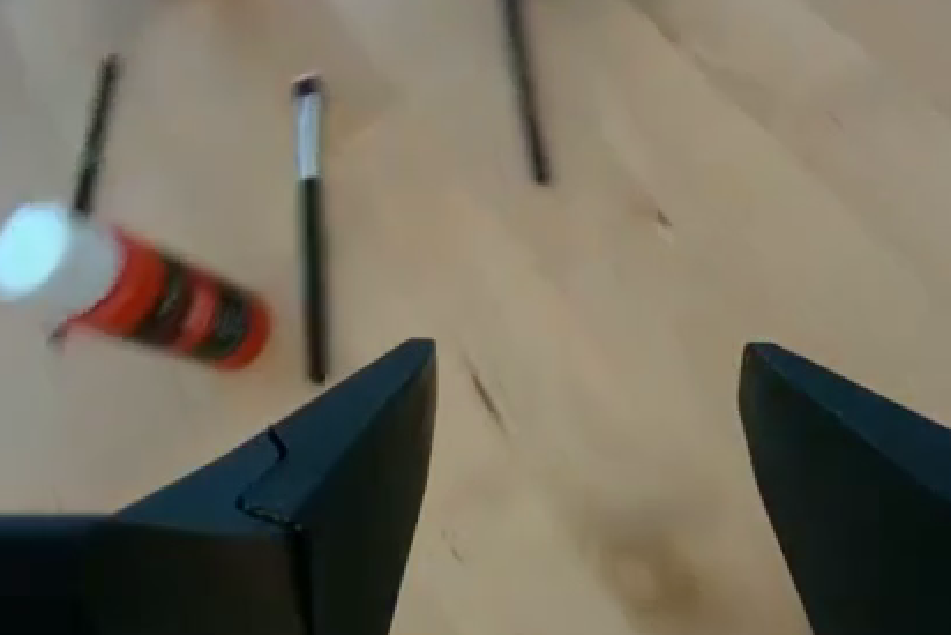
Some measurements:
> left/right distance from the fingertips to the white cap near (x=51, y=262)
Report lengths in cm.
13.7 to the left
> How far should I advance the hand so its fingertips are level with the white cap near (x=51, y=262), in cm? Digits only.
9.1
